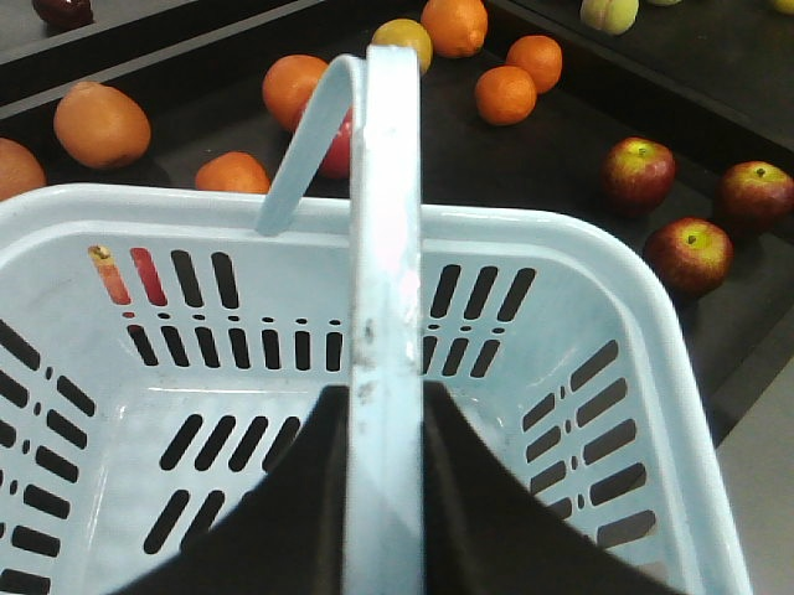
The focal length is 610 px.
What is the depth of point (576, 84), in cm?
82.2
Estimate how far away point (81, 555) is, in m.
0.30
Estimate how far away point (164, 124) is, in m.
0.77
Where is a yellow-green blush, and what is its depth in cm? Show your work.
Pixel: (639, 174)
Endpoints: (618, 212), (654, 141)
Size in the image = √((654 − 618)² + (212 − 141)²) = 80 px
Physical size ≈ 8.0 cm
Distance from the camera = focal length × physical size / size in the image = 610 × 8.0 / 80 = 61.0 cm
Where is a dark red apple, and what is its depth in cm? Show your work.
Pixel: (757, 192)
Endpoints: (754, 161), (754, 234)
Size in the image = 234 − 161 = 73 px
Physical size ≈ 7.4 cm
Distance from the camera = focal length × physical size / size in the image = 610 × 7.4 / 73 = 61.8 cm
